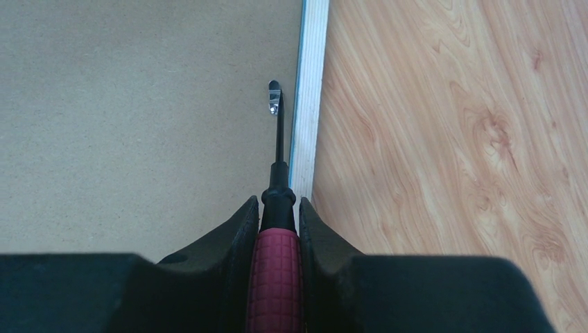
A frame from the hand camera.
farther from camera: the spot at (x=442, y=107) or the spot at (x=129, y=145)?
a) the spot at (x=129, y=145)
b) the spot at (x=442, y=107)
b
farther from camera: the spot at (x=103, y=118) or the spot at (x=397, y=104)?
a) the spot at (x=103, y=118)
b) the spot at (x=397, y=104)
b
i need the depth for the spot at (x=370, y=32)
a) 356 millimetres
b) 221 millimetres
b
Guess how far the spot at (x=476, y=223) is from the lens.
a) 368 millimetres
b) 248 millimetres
b
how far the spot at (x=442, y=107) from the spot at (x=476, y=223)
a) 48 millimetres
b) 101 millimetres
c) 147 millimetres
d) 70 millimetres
b
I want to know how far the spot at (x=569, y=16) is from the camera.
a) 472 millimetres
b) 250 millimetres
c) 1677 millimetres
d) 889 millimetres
b
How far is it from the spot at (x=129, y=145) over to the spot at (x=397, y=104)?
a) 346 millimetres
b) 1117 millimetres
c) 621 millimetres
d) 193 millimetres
d
